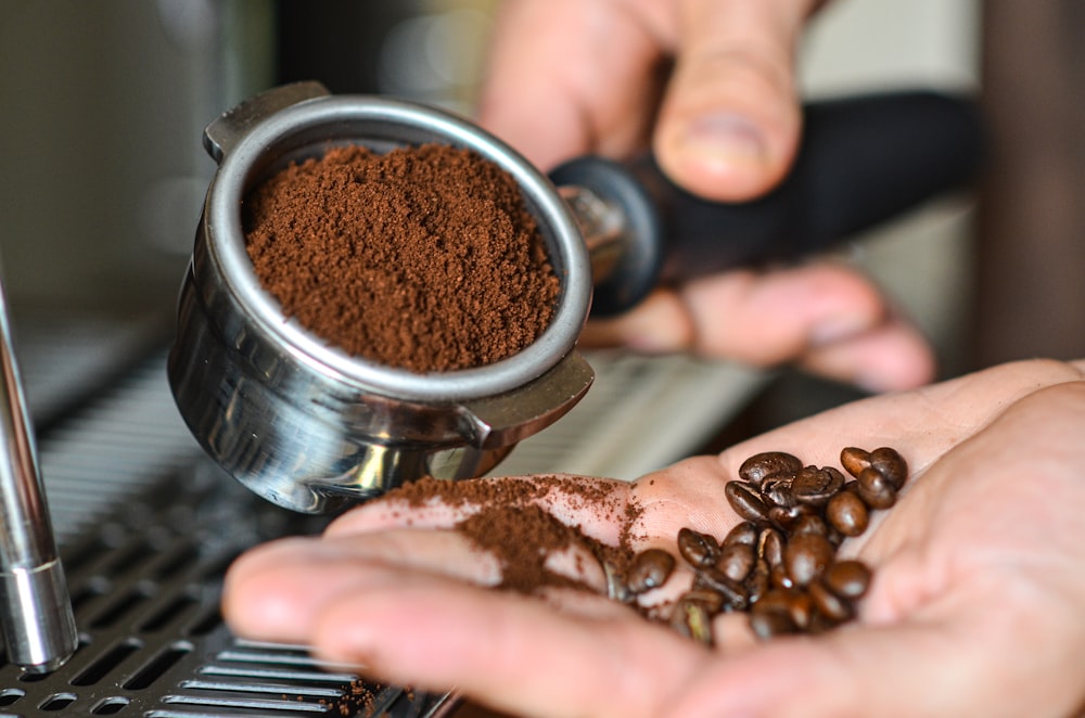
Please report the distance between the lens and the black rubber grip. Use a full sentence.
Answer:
From the lens, the black rubber grip is about 14.6 inches away.
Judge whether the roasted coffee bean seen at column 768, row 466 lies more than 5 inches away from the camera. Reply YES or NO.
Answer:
YES
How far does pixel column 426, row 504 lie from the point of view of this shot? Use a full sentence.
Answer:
Pixel column 426, row 504 lies at roughly 9.7 inches from the camera.
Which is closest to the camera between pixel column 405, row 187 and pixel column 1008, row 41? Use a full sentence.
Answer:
Between pixel column 405, row 187 and pixel column 1008, row 41, the lens is nearest to pixel column 405, row 187.
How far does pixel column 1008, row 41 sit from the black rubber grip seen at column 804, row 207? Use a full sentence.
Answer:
distance from the black rubber grip seen at column 804, row 207 to pixel column 1008, row 41 is roughly 7.9 inches
